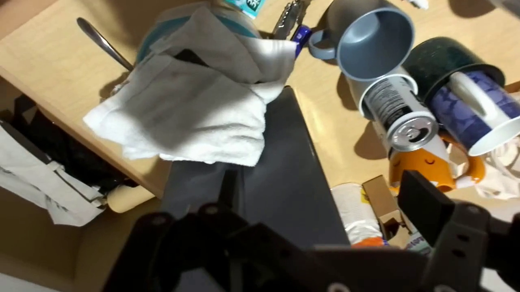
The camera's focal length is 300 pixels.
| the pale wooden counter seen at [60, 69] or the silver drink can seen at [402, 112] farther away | pale wooden counter |
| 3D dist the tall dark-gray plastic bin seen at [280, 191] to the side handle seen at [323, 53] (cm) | 17.2 |
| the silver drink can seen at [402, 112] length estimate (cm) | 9.8 |
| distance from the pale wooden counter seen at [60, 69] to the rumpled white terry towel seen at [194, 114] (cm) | 23.8 |
